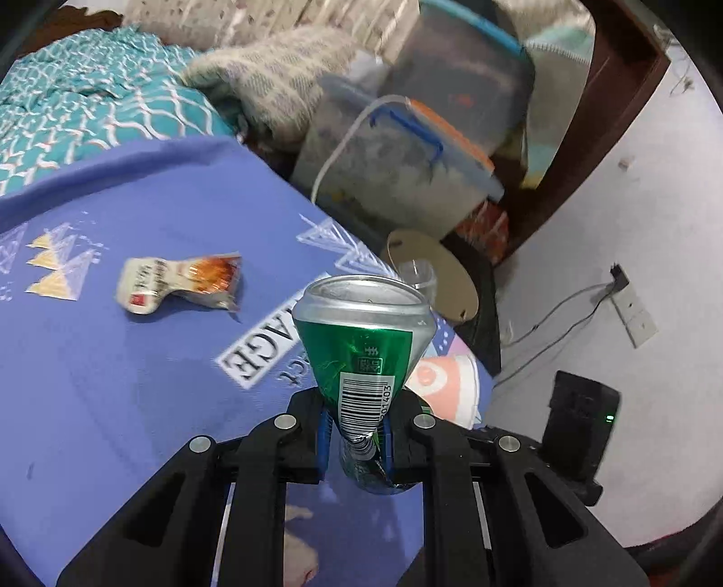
- When you look at this photo, can you tell me which of the two, the surface at [335, 114] or the surface at [485, 211], is positioned farther away from the camera that took it?
- The surface at [485, 211] is the farther one.
- For this image, determine the depth of the surface at [522, 405].
- 743 millimetres, roughly.
- i need the depth for the surface at [279, 74]
- 453 millimetres, roughly.
- Is the surface at [132, 365] set back farther from the camera than the surface at [314, 131]?
- No.
